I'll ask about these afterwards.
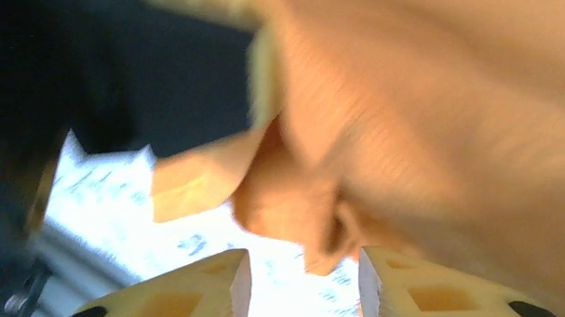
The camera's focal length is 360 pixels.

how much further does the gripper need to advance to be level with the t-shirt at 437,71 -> 158 millimeters
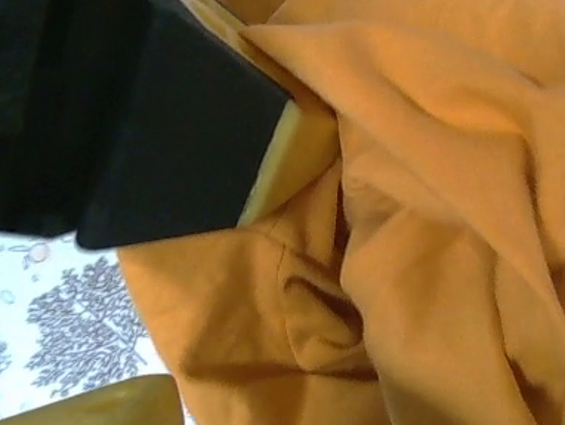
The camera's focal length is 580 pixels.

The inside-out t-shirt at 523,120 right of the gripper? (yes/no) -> yes
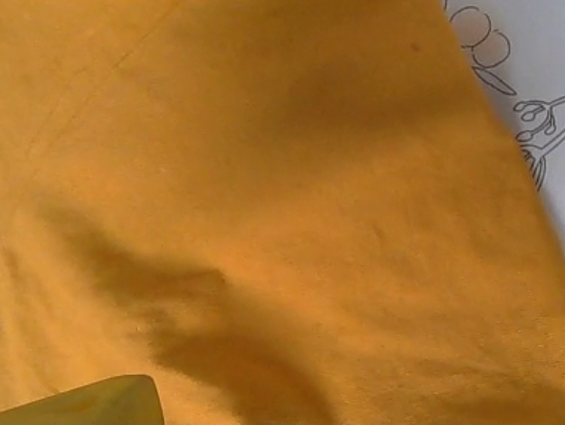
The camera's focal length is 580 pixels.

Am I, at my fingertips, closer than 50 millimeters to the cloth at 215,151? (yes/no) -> no
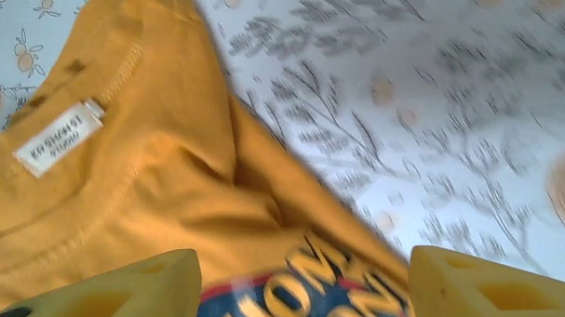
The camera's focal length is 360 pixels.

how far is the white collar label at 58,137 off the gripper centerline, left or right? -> 127 millimeters left
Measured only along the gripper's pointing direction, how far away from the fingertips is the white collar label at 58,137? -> 100 millimeters
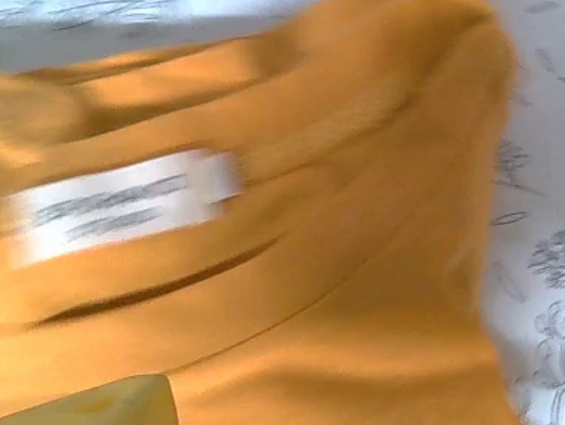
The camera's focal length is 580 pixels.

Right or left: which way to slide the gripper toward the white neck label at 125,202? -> left
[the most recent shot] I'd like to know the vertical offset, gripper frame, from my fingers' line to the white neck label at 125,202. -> 15 millimeters up
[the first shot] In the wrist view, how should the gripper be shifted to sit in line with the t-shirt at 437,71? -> 89 millimeters right, then 5 millimeters up
